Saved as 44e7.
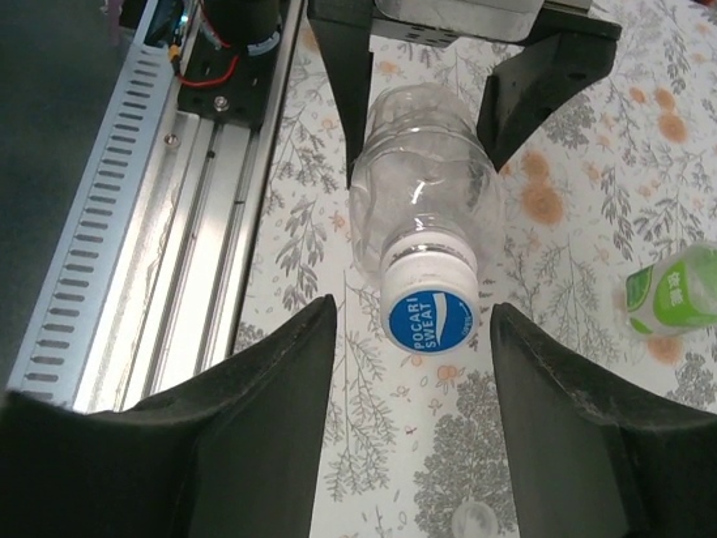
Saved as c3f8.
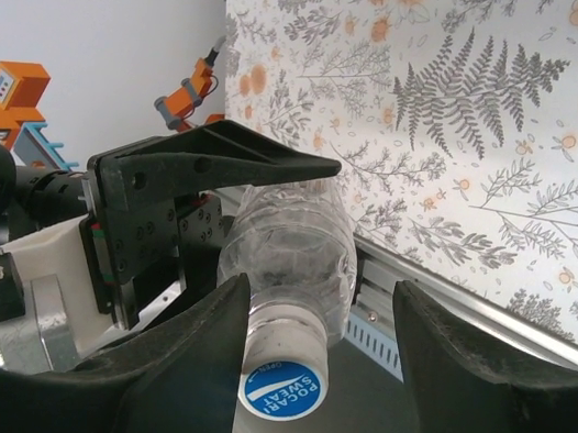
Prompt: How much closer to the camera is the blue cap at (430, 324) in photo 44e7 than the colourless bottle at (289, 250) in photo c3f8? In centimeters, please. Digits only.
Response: 2.6

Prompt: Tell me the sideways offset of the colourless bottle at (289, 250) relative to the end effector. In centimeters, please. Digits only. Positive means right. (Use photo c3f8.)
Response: -1.4

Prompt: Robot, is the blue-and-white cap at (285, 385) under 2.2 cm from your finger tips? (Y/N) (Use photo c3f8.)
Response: N.

